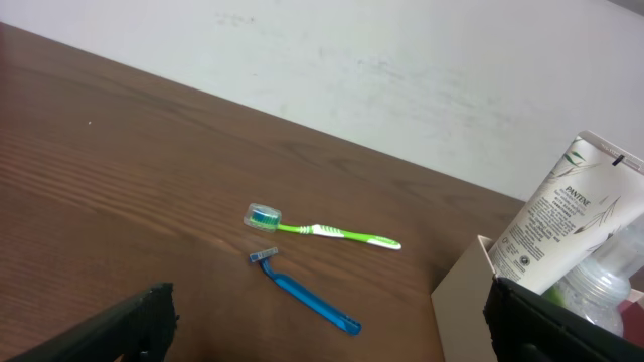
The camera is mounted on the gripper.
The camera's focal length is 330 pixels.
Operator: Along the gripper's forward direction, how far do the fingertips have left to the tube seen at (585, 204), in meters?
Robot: 0.129 m
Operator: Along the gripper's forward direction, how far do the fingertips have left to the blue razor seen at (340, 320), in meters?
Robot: 0.129 m
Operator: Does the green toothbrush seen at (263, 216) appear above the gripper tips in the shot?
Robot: yes
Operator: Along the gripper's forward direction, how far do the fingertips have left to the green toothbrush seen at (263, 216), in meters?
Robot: 0.220 m
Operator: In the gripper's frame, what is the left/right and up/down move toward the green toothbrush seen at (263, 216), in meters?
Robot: left by 0.064 m / down by 0.111 m
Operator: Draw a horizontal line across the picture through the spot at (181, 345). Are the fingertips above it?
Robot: yes
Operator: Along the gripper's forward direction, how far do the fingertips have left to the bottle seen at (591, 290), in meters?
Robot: 0.113 m
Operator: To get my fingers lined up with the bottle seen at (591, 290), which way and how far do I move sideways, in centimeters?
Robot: right by 20.2 cm
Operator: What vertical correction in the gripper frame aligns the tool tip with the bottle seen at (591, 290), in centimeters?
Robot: down by 10.9 cm
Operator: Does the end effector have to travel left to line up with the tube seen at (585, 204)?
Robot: no
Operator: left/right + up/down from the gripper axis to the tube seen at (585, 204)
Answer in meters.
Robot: right by 0.186 m / down by 0.044 m
